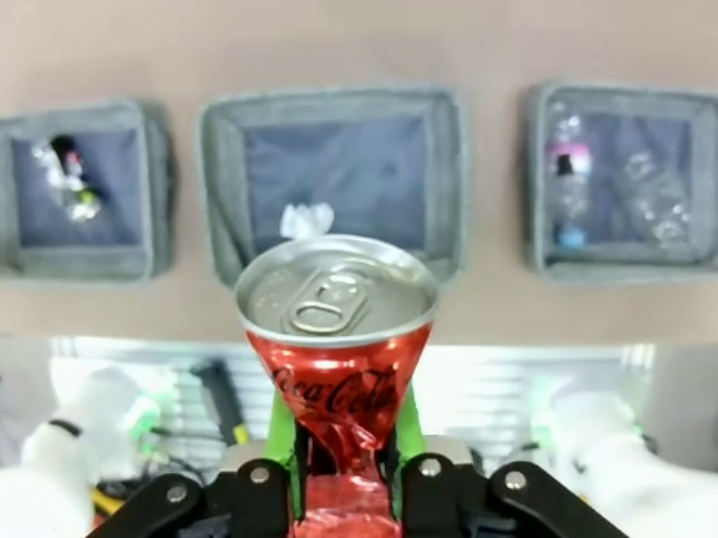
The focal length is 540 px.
Question: Width of the dented red drink can greater than 20 mm?
Answer: yes

Question: Please report the distance between the lens and the dented red drink can. Report lengths in mm.
Answer: The depth is 120 mm.

